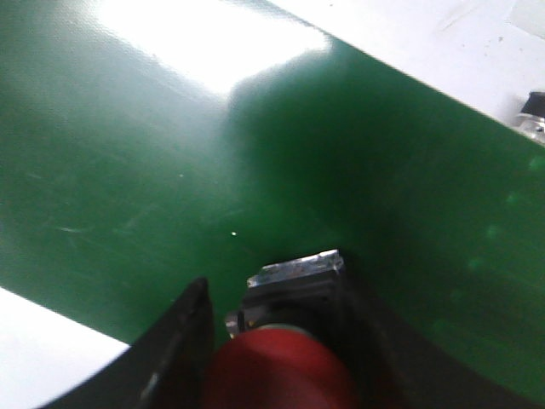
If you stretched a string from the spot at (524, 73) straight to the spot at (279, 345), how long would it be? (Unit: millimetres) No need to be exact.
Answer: 209
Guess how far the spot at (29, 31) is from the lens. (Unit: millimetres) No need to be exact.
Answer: 153
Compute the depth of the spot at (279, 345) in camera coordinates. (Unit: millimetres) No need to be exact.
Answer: 92
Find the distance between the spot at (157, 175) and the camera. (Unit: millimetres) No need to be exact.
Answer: 162
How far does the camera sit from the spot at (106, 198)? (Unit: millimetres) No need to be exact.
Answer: 164
